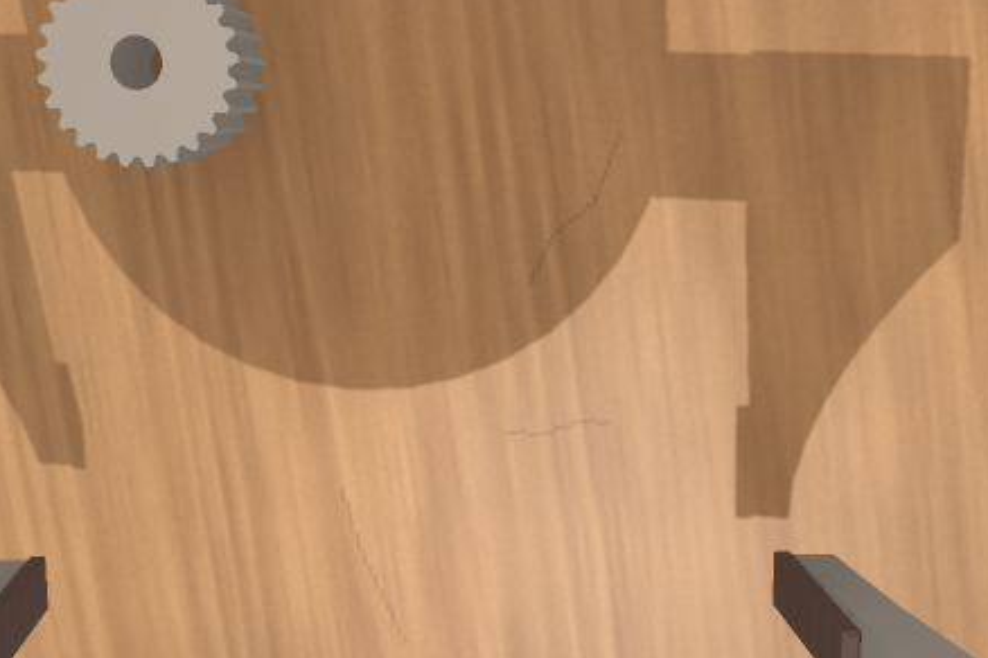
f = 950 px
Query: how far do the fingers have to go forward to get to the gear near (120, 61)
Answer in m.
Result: Roughly 0.009 metres.
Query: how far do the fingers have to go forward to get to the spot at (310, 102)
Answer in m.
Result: Roughly 0.018 metres.
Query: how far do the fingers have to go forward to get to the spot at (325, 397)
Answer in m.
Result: Roughly 0.018 metres.
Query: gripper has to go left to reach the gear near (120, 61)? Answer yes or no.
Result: yes
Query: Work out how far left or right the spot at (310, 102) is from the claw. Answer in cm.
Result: From here, 1.4 centimetres to the left.
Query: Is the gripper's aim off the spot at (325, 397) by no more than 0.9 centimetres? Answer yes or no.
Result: no
